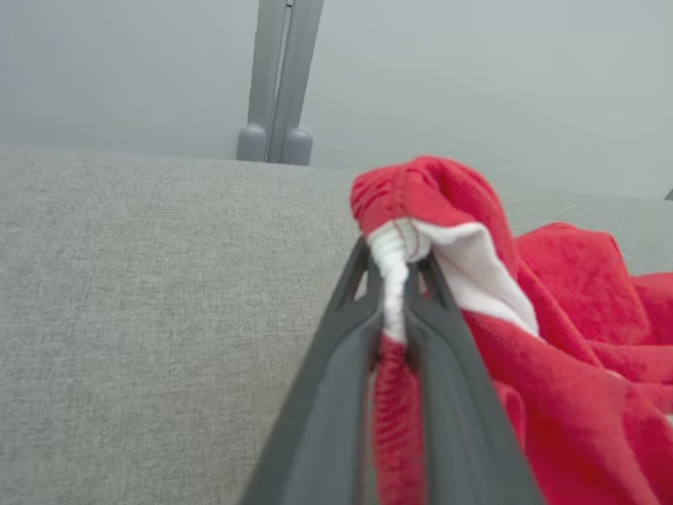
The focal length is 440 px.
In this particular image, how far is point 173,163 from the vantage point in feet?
1.010

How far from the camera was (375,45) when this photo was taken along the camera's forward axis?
22.58 inches

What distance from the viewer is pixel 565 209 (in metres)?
0.384

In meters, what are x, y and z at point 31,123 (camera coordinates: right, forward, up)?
(-0.381, 0.556, 0.162)

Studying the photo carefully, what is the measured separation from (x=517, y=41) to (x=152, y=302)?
640 mm

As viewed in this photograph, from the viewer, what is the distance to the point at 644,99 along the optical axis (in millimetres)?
742

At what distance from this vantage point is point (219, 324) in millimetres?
205

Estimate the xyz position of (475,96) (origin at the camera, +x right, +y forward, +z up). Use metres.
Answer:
(0.224, 0.662, 0.251)

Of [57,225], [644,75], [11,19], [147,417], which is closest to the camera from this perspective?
[147,417]

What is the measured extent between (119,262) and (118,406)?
0.254ft

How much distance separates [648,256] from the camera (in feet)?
1.128

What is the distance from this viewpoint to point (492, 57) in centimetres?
62.1

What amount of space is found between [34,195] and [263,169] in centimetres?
13.9

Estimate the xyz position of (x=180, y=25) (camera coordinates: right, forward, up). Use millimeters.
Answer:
(-185, 511, 271)

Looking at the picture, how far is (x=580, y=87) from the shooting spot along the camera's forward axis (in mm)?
694

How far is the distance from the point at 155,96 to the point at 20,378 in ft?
1.575

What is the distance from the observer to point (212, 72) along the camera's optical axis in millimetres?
558

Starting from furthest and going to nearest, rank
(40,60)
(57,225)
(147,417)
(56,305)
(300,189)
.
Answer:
1. (40,60)
2. (300,189)
3. (57,225)
4. (56,305)
5. (147,417)

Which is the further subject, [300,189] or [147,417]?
[300,189]

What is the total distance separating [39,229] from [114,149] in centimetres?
42.3

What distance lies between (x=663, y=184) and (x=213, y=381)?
113.9cm

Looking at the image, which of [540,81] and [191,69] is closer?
[191,69]

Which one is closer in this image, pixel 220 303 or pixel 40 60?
pixel 220 303
